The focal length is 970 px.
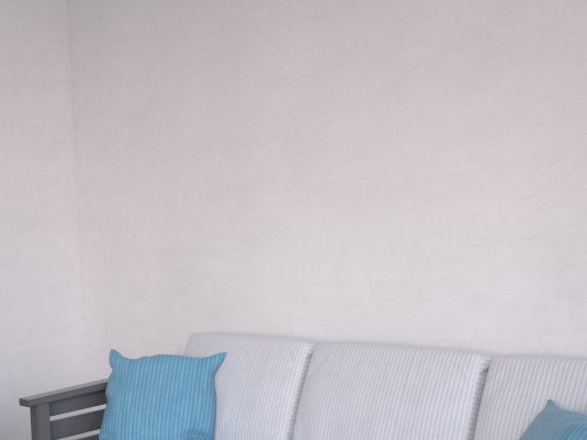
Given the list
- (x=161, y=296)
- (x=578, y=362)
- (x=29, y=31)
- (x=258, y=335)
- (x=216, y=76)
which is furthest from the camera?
(x=29, y=31)

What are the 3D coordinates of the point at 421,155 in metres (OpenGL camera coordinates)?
(0.39, 0.20, -3.04)

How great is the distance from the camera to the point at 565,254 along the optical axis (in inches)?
106

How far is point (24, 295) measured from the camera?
171 inches

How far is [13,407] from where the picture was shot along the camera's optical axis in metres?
4.29

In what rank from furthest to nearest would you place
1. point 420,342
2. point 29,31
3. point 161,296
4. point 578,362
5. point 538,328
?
point 29,31
point 161,296
point 420,342
point 538,328
point 578,362

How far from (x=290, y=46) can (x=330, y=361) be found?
1137mm

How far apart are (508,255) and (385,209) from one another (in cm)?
47

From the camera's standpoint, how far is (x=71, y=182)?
4545 millimetres

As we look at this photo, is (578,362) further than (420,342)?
No

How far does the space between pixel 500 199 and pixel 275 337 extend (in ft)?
3.00

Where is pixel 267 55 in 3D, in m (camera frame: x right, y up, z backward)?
(-0.10, 0.60, -3.55)

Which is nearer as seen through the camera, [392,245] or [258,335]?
[392,245]

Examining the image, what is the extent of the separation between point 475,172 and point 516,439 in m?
0.81

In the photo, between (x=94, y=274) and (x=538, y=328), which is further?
(x=94, y=274)

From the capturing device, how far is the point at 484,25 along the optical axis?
2.86 m

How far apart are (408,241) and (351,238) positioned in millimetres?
244

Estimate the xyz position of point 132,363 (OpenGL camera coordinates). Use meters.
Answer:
(-0.56, -0.50, -3.36)

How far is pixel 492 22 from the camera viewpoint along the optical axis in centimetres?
284

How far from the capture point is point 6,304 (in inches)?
169

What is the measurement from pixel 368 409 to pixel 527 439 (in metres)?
0.68

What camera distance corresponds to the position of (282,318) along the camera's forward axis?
3.52m

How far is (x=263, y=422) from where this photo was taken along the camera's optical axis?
3.15 m
